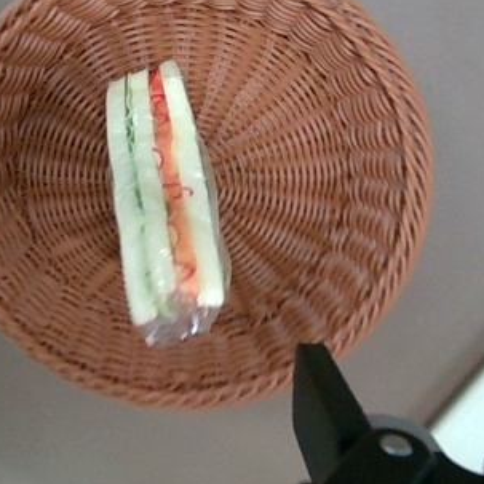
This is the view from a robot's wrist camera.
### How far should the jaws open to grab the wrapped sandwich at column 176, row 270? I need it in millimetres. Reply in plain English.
The wrapped sandwich at column 176, row 270: about 53 mm.

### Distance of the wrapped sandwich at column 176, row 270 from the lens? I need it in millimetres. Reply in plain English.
The camera is 309 mm from the wrapped sandwich at column 176, row 270.

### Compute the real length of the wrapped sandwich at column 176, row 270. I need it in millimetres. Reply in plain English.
Roughly 156 mm at its longest.

